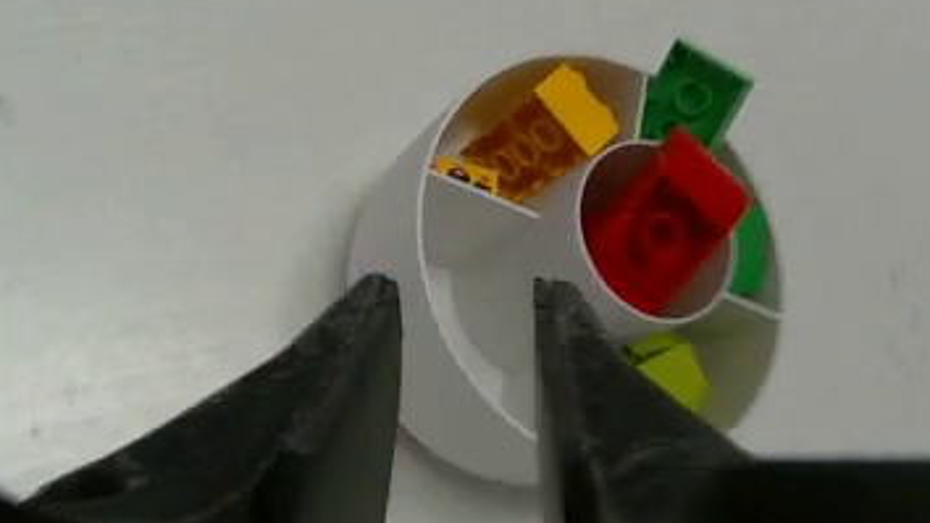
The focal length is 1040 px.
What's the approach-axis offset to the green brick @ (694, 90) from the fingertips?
About 18.4 centimetres.
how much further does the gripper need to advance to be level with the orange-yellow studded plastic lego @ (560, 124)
About 16.8 centimetres.
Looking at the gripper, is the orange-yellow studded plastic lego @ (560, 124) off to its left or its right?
Right.
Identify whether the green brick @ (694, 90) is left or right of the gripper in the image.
Right.
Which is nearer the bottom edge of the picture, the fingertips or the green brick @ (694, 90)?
The fingertips.
